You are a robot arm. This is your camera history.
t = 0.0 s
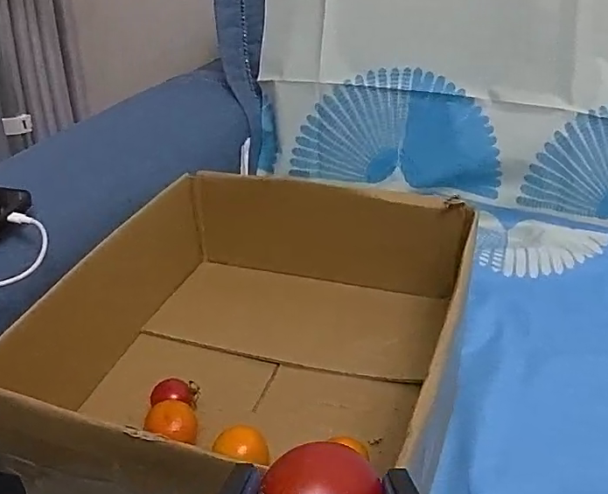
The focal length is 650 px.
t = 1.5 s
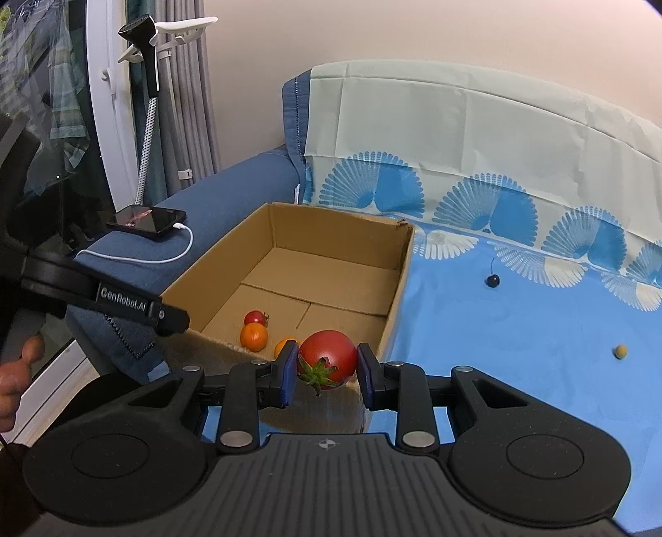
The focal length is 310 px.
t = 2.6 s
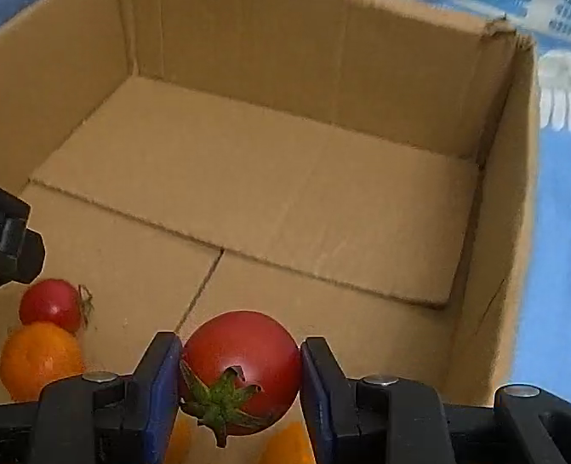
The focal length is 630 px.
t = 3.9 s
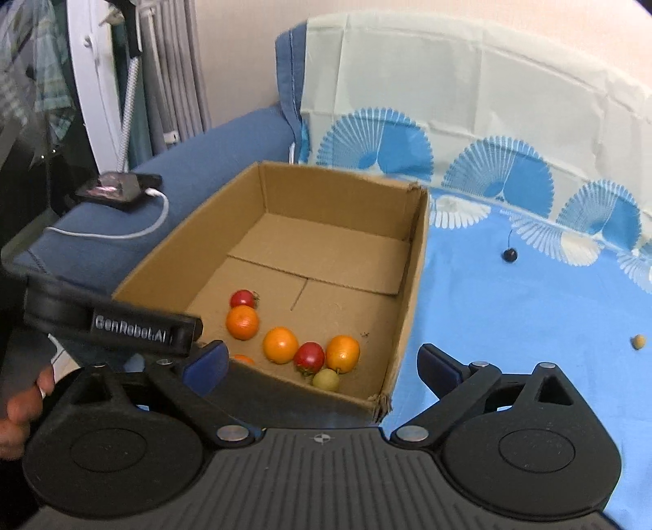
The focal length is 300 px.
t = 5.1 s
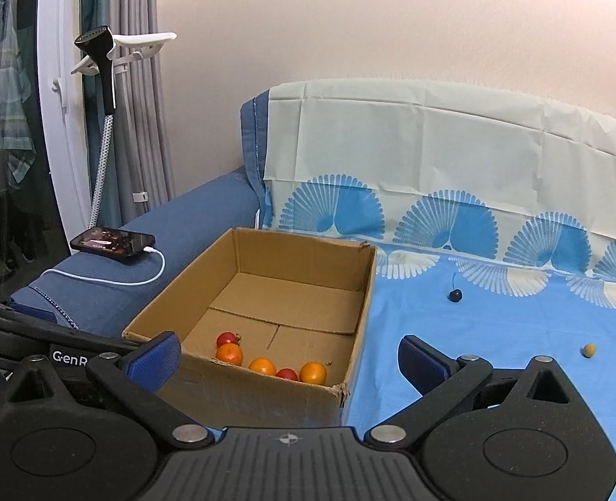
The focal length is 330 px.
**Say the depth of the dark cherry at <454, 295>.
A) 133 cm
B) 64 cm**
B

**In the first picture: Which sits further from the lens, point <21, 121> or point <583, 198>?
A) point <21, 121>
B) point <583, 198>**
A

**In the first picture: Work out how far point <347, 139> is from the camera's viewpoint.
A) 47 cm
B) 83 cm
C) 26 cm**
B

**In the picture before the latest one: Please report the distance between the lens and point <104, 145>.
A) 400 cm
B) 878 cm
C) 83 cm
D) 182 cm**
C

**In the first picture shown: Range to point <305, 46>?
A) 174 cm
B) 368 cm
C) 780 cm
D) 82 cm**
D

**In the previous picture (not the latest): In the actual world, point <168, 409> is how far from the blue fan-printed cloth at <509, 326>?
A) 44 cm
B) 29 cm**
A

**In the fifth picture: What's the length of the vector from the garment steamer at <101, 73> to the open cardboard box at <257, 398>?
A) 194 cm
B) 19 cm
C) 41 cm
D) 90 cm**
D

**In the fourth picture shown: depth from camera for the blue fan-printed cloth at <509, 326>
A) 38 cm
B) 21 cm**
A

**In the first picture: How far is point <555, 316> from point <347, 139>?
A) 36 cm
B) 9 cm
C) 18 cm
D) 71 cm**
A

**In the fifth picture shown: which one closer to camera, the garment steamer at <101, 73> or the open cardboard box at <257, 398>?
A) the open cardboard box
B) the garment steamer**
A

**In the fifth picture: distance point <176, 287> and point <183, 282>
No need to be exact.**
2 cm.

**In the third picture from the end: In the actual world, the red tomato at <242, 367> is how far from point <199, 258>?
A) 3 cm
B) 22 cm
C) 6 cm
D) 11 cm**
B

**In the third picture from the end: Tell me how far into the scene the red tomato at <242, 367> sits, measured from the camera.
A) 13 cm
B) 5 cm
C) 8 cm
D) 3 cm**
A

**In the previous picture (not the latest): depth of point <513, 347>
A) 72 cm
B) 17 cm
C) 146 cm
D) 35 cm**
D

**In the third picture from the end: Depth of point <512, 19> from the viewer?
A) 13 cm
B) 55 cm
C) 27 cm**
B

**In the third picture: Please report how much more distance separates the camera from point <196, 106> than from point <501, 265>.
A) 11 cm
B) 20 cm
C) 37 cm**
B

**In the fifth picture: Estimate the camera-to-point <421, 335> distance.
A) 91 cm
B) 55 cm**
B

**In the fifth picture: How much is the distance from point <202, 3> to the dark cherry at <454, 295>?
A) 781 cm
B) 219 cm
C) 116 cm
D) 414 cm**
C

